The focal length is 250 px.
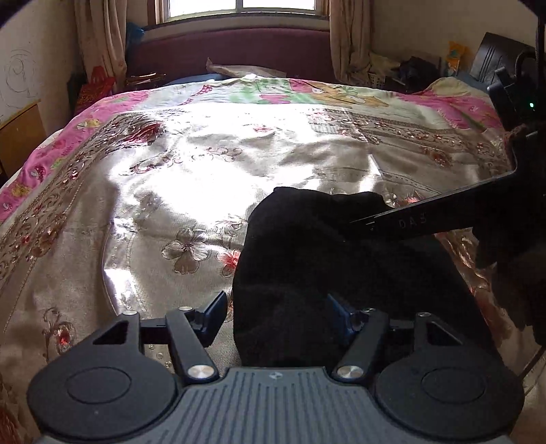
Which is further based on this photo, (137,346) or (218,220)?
(218,220)

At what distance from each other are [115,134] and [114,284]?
0.49 meters

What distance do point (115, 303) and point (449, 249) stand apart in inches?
15.78

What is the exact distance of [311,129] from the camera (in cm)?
50.6

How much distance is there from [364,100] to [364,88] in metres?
0.24

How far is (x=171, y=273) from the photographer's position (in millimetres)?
227

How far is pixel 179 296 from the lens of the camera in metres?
0.21

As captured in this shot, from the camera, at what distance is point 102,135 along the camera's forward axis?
515 millimetres

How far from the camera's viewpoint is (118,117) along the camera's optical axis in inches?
23.71

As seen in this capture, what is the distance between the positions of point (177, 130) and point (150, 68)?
163.4 centimetres

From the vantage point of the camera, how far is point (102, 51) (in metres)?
1.18

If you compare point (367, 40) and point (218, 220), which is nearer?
point (218, 220)

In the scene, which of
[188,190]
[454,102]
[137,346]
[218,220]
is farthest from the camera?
[454,102]

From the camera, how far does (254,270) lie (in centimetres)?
17.6

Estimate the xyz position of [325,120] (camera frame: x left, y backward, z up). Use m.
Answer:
(-0.119, -0.555, 0.275)

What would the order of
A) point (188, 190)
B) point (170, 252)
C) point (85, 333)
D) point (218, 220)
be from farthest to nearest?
point (188, 190) → point (218, 220) → point (170, 252) → point (85, 333)

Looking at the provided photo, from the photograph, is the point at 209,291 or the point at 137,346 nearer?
the point at 137,346

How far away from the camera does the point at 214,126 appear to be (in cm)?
49.5

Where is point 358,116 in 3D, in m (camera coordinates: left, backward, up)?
(-0.225, -0.608, 0.324)

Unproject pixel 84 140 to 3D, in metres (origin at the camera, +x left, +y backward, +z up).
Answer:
(0.536, -0.523, 0.267)

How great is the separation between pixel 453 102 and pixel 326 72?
117.9cm

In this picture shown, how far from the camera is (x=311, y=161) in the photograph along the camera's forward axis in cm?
41.2

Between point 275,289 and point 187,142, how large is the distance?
15.01 inches
